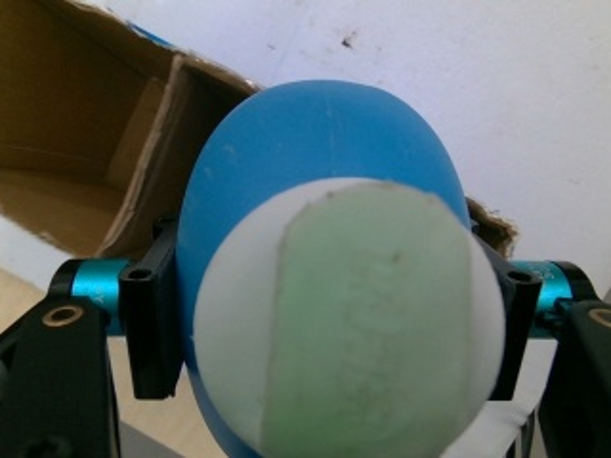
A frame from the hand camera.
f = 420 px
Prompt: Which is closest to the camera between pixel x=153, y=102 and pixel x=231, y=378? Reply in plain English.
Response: Looking at pixel x=153, y=102 and pixel x=231, y=378, what sits nearer the lens is pixel x=231, y=378.

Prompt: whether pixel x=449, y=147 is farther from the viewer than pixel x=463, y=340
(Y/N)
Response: Y.

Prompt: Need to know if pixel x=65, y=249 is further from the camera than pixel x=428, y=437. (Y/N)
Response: Y.

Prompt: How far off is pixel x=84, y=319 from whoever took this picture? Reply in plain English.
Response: Seen from the camera, pixel x=84, y=319 lies at a depth of 0.071 metres.

